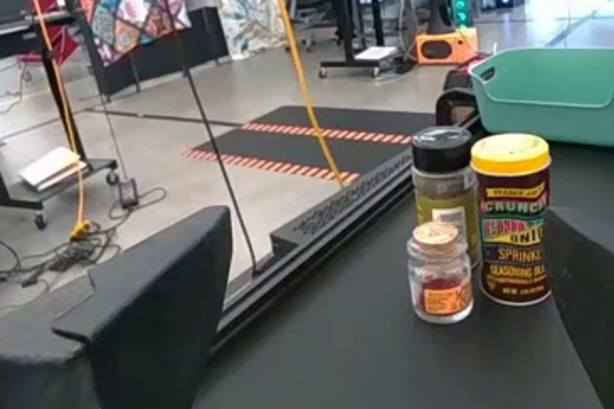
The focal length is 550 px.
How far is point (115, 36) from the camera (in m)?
4.518
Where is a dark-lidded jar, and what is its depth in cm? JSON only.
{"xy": [444, 179], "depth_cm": 38.9}
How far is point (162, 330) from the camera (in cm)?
7.4
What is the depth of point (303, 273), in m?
0.433
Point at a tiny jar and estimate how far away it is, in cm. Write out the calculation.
Pixel: (441, 270)
Opposite edges: (437, 222), (443, 321)
Apparent size = √((443 − 437)² + (321 − 222)²) = 99 px
Actual size ≈ 6.6 cm
Distance = focal length × actual size ÷ apparent size = 550 × 6.6 ÷ 99 = 36.7 cm
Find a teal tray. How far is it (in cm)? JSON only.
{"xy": [601, 111], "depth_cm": 56.8}
